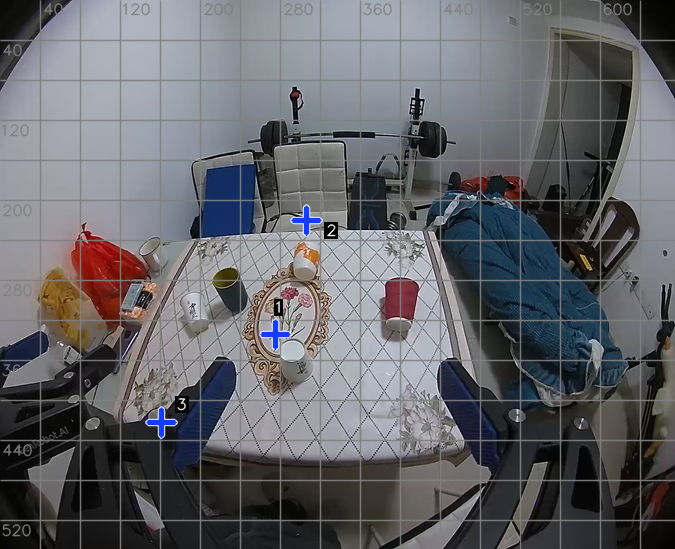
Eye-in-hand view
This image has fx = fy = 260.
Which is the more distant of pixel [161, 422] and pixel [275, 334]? pixel [275, 334]
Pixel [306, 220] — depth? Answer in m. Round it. 1.42 metres
